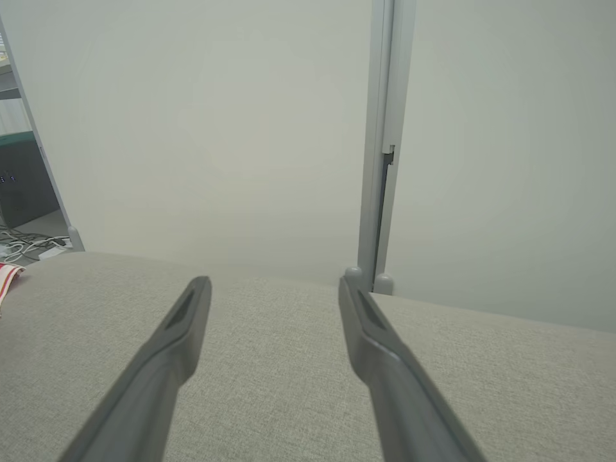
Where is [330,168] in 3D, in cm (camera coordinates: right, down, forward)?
(4.2, -12.6, 66.5)

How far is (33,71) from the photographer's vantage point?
2.644 ft

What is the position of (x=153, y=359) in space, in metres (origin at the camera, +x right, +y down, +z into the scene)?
(-0.036, 0.030, 0.068)

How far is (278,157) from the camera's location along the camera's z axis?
691 mm

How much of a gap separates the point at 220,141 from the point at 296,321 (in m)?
0.520

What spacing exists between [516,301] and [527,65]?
397 millimetres

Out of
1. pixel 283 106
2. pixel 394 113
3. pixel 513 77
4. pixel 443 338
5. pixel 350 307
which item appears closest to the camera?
pixel 350 307

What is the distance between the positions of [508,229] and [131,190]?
897 millimetres

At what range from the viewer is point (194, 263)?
2.916ft

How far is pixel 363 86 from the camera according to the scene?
0.593 meters

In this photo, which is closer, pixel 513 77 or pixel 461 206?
pixel 513 77

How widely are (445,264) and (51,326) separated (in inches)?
25.56

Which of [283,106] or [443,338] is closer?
[443,338]

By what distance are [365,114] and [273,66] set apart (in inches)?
7.83

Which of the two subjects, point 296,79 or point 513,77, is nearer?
point 513,77

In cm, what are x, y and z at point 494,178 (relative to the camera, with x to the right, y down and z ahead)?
(30.4, -8.6, 56.7)

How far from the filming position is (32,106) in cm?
85.1

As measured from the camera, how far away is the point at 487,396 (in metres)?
0.255

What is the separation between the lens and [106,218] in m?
0.938

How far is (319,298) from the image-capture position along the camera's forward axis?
0.402 metres

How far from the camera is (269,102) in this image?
65.5 cm

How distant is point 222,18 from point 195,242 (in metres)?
0.523

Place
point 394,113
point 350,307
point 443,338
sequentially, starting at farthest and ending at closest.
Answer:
point 394,113 → point 443,338 → point 350,307
